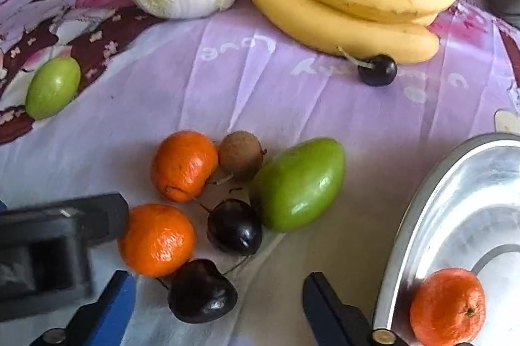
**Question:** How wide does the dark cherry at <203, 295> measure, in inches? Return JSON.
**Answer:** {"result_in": 1.1}

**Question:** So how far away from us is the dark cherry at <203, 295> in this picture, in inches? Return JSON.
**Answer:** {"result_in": 4.8}

